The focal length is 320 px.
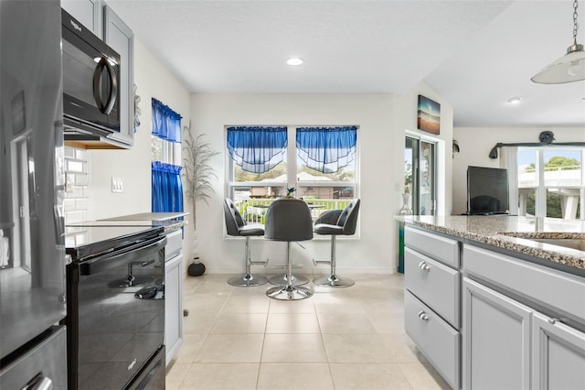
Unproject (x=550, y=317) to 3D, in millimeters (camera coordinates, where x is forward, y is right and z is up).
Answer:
(994, 810, -383)

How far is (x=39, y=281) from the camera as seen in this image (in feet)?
2.07

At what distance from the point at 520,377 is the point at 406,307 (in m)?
1.13

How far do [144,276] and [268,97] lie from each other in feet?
11.2

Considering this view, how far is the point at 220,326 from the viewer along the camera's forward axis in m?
2.63

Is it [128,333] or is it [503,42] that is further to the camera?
[503,42]

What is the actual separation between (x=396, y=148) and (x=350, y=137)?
0.66 meters

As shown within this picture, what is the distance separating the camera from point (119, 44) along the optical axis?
183 cm

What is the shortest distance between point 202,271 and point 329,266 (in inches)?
67.6

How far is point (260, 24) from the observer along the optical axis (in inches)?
101

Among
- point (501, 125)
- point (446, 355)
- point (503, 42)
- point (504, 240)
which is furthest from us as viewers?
point (501, 125)

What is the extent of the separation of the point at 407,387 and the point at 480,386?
1.72 ft

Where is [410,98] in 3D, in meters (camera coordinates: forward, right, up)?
(4.61, 1.72, 1.40)

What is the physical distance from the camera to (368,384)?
71.9 inches

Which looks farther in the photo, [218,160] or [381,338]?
[218,160]

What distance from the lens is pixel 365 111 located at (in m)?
4.40

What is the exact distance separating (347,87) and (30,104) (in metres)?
3.92

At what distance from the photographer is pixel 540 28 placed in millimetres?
3275

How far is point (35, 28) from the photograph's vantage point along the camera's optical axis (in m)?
0.60

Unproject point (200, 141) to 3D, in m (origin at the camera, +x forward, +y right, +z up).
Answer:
(4.35, -1.26, 0.73)

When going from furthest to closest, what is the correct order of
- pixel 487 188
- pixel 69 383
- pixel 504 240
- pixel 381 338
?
pixel 487 188 → pixel 381 338 → pixel 504 240 → pixel 69 383

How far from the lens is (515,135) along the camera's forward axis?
6.43 meters

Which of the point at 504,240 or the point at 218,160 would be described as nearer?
the point at 504,240
